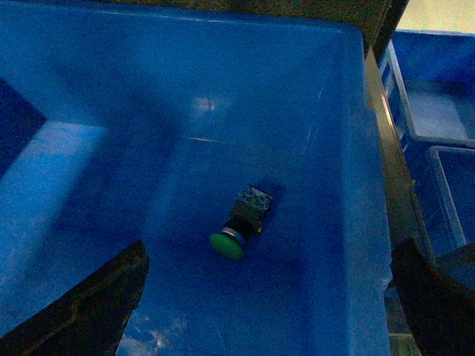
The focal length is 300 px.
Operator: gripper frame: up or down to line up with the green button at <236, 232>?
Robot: Move down.
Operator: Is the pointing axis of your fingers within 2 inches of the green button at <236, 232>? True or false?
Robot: false
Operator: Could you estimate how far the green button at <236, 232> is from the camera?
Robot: It's roughly 11.5 inches from the lens.
